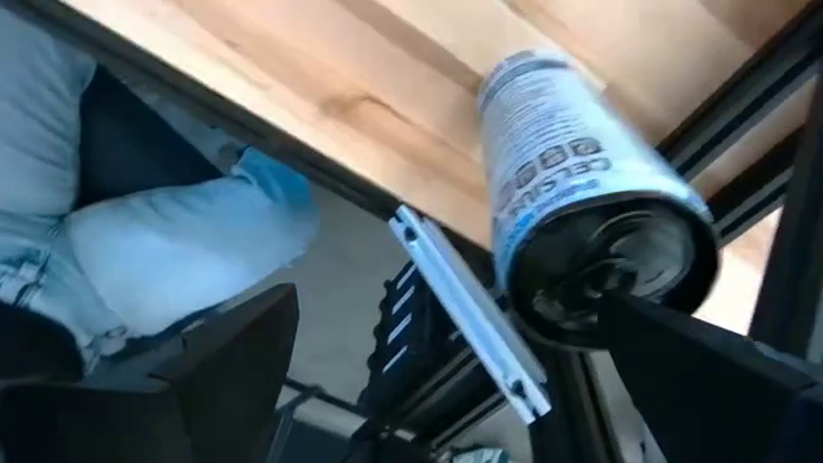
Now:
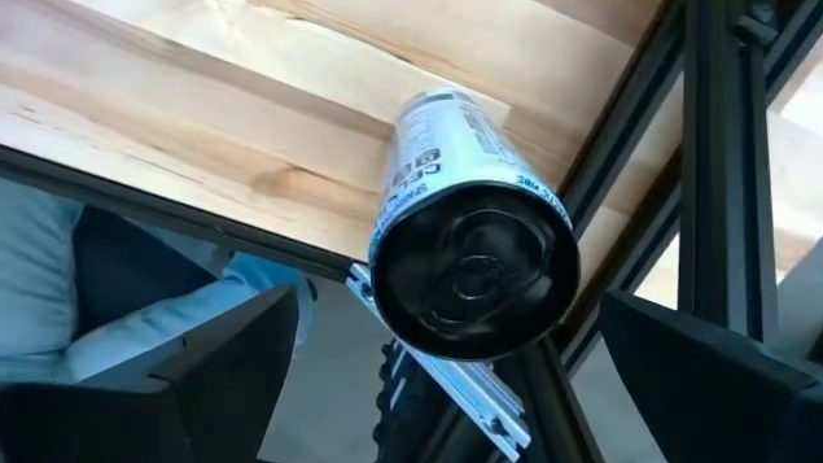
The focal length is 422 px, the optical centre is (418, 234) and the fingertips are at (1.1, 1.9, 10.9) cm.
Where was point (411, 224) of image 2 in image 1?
[572, 217]
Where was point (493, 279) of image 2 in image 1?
[628, 281]
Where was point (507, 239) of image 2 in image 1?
[655, 247]
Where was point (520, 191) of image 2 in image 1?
[689, 208]
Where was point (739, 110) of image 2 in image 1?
out of view
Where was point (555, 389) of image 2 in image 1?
[582, 369]
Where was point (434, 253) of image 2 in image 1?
[581, 248]
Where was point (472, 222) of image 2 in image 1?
[629, 226]
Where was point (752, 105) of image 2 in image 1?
out of view
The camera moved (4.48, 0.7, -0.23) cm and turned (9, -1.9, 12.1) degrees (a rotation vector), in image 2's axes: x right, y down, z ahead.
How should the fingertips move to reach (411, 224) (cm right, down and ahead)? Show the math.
Match in image 1: (572, 217)
Lens distortion: small
Corrected for the turn = (572, 217) rotated by (-9, 1.9, -12.1) degrees = (588, 249)
Shift in x = 588 − 411 = 177 px
Pixels from centre = 588 − 418 = 170 px
Depth = (focal length × move right − pixels from centre × move ahead) / shift = (422 × 4.48 − 170 × (-0.23)) / 177 = (1890.56 − (-39.1)) / 177 = 1929.66 / 177 = 10.9 cm
Right of the camera = (x − centre x) × depth / focal length = (411 − 418) × 10.9 / 422 = -0.2 cm
Down from the camera = (y − centre y) × depth / focal length = (224 − 234) × 10.9 / 422 = -0.3 cm
From the fingertips = (right, down, depth) − fingertips = (-0.2, -0.3, 10.9) − (1.1, 1.9, 10.9) = (-1.3, -2.2, 0.0) cm
Between the fingers? no
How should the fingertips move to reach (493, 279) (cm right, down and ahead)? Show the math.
Match in image 1: (628, 281)
Lens distortion: small
Corrected for the turn = (628, 281) rotated by (-9, 1.9, -12.1) degrees = (663, 302)
Shift in x = 663 − 493 = 170 px
Pixels from centre = 663 − 418 = 245 px
Depth = (focal length × move right − pixels from centre × move ahead) / shift = (422 × 4.48 − 245 × (-0.23)) / 170 = (1890.56 − (-56.35)) / 170 = 1946.91 / 170 = 11.5 cm
Right of the camera = (x − centre x) × depth / focal length = (493 − 418) × 11.5 / 422 = 2.0 cm
Down from the camera = (y − centre y) × depth / focal length = (279 − 234) × 11.5 / 422 = 1.2 cm
From the fingertips = (right, down, depth) − fingertips = (2.0, 1.2, 11.5) − (1.1, 1.9, 10.9) = (0.9, -0.7, 0.6) cm
Between the fingers? maybe
